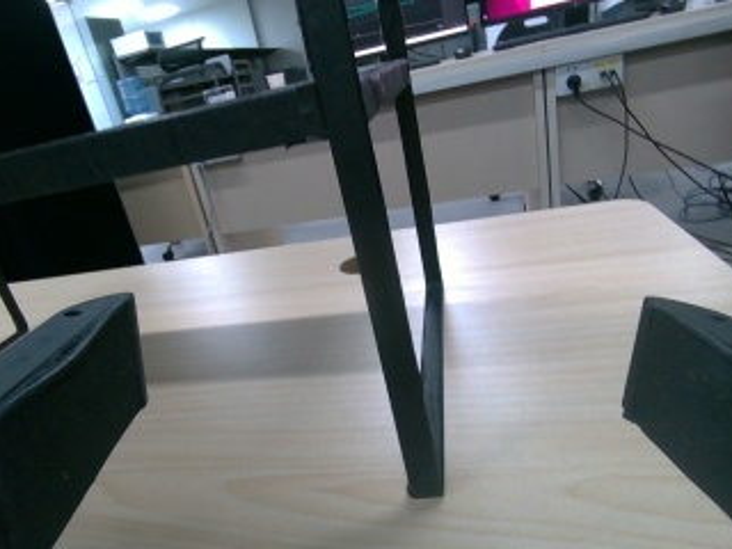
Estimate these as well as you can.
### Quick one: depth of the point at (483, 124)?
1.57 m

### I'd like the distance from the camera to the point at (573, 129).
1.54 m

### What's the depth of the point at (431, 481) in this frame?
0.20 m

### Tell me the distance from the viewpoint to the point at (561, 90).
1.48 m

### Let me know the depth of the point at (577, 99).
1.50 m

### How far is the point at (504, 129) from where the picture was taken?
1.56 m

